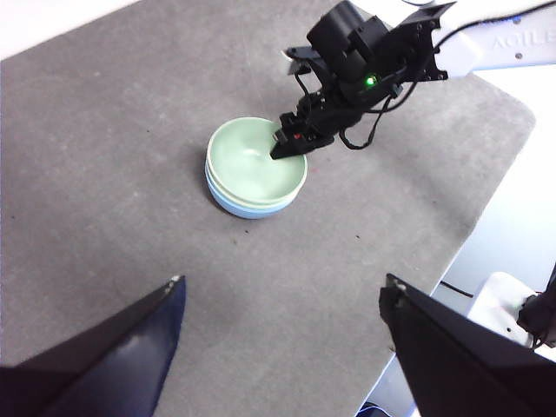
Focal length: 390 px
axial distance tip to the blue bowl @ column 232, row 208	39cm
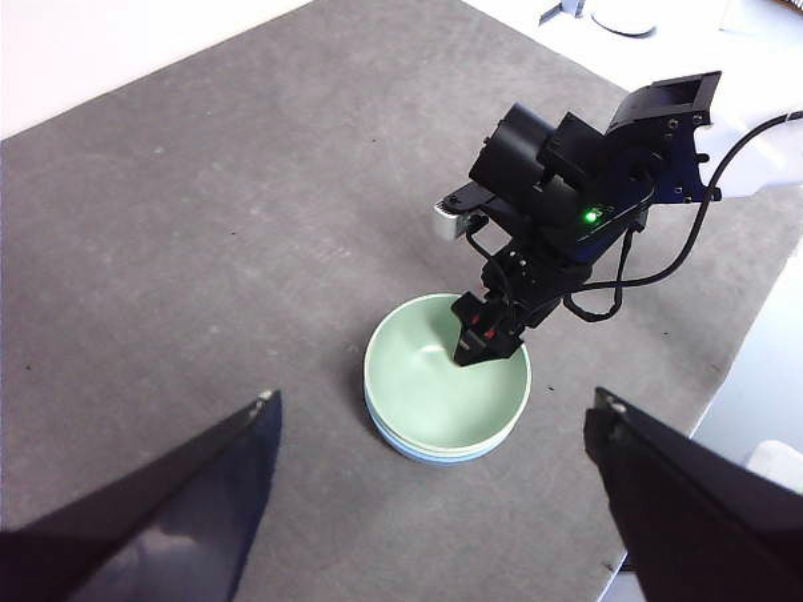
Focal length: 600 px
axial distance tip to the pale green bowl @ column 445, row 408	36cm
